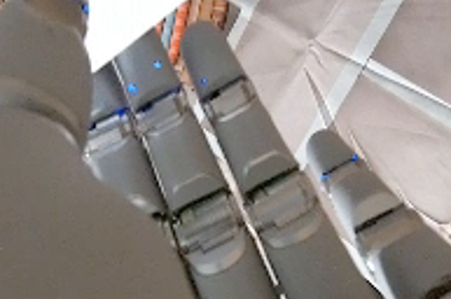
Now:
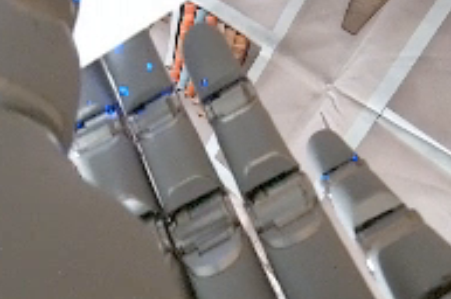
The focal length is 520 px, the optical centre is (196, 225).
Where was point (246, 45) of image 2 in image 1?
[225, 7]
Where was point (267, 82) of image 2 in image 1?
[249, 44]
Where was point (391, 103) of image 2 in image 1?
[375, 54]
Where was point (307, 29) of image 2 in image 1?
out of view
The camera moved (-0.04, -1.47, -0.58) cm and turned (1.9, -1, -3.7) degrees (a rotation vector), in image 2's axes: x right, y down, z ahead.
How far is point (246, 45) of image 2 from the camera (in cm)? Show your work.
In image 1: (225, 7)
Lens distortion: small, but non-square pixels can throw off triangulation
Estimated depth ≈ 63.9 cm
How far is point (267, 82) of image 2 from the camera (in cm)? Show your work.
In image 1: (249, 44)
Lens distortion: small, but non-square pixels can throw off triangulation
Estimated depth ≈ 61.9 cm
